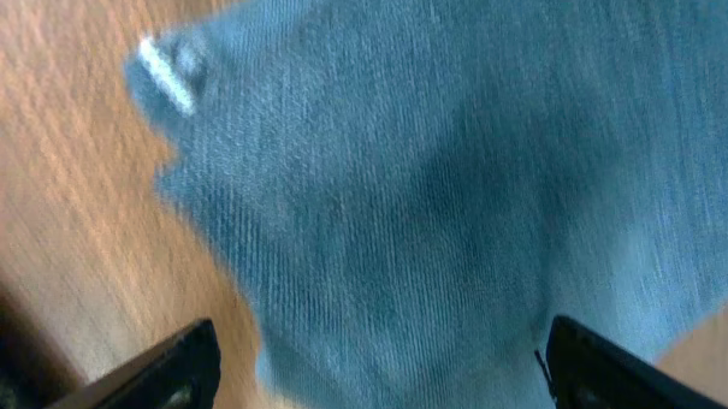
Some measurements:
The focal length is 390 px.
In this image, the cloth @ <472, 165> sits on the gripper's right.
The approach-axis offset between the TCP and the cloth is 6.8 centimeters.
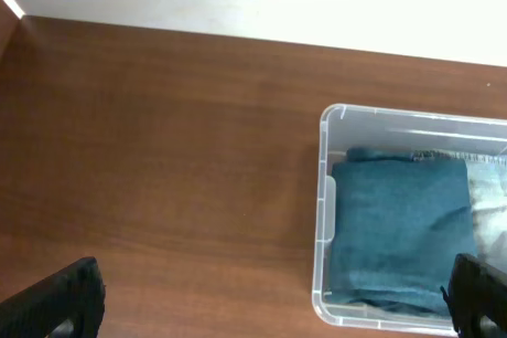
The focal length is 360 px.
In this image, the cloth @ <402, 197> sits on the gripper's right.
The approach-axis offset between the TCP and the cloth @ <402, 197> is 34.7 centimeters.
